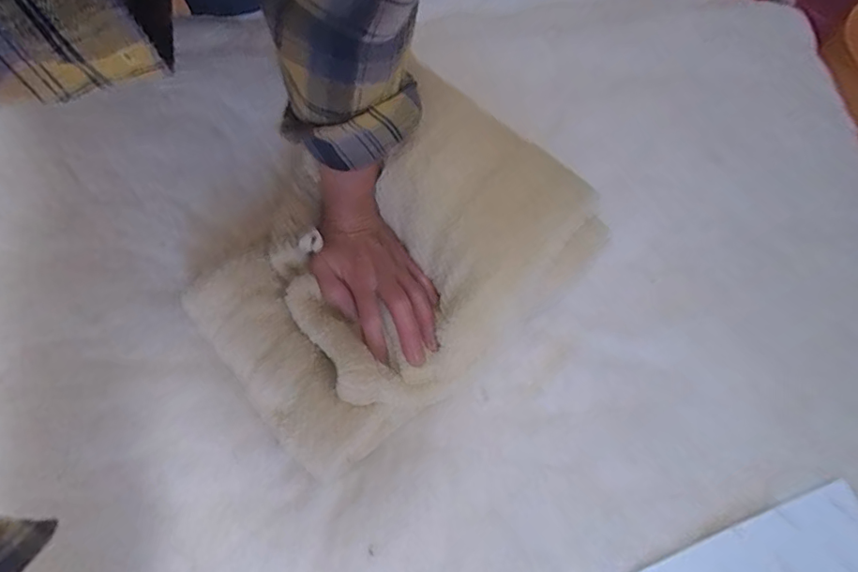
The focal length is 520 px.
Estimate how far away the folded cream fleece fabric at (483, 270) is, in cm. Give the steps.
Edges: (257, 413), (541, 149)
Real size ≈ 32.8 cm
Size in the image = √((541 − 257)² + (413 − 149)²) = 388 px
Distance from the camera = focal length × real size ÷ size in the image = 520 × 32.8 ÷ 388 = 44.0 cm
